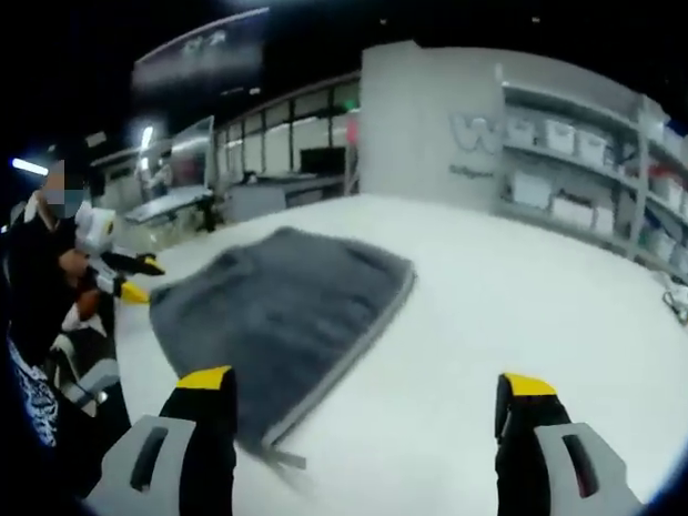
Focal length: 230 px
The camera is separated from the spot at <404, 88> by 224.7 cm.
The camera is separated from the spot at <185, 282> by 34.5 cm.
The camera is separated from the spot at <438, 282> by 36.1 cm.
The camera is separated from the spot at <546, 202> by 154.7 cm.
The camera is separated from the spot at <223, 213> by 335.3 cm.
